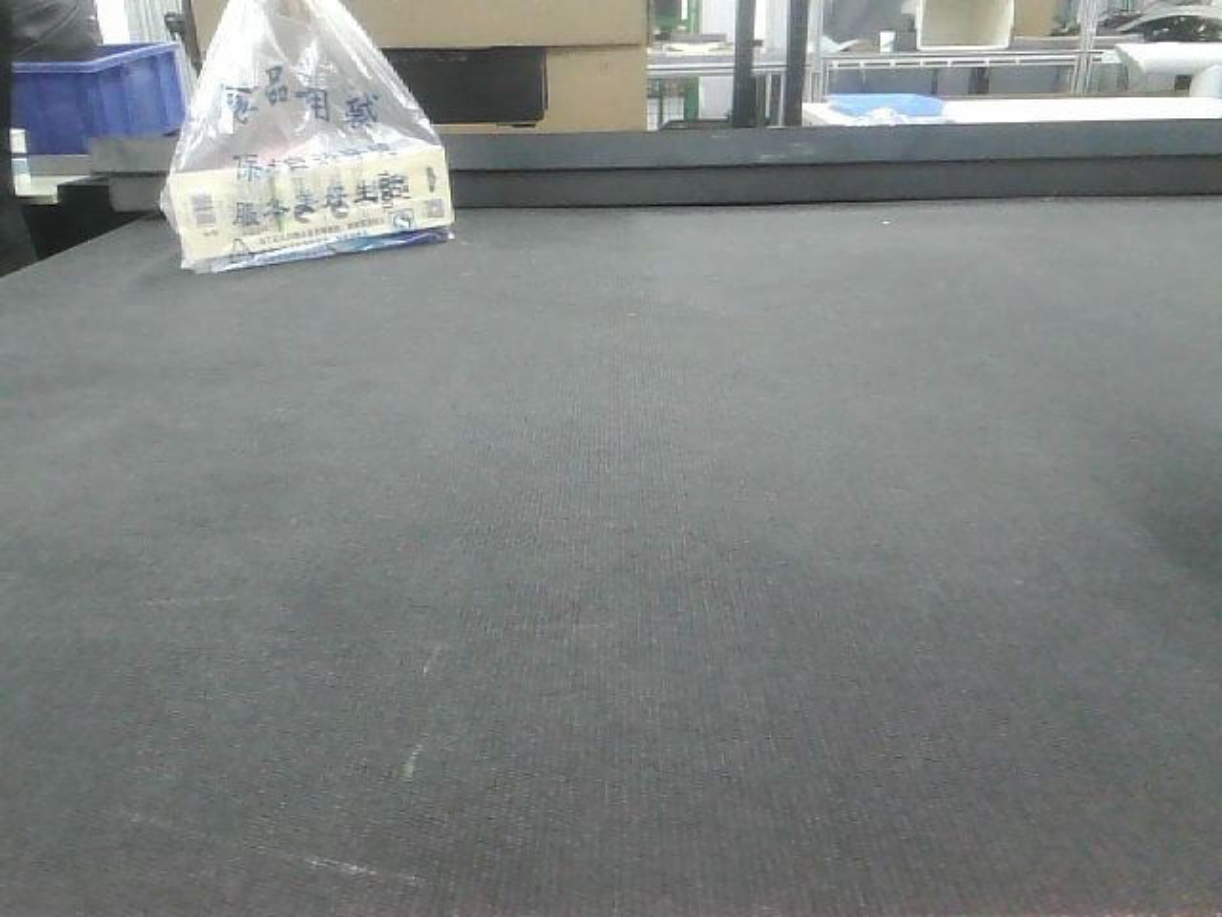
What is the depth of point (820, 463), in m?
0.442
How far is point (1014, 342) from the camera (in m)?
0.596
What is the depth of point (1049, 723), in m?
0.272
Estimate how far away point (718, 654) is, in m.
0.307
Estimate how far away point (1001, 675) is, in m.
0.295
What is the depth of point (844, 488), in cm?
41.4
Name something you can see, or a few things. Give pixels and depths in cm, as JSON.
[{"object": "black vertical poles", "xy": [743, 52], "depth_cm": 204.9}]
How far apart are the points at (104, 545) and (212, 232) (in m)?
0.494
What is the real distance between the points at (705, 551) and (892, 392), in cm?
20.6
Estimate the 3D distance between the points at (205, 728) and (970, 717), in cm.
22.6
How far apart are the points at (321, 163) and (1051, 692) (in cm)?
74.2
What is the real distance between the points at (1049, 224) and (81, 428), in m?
0.831
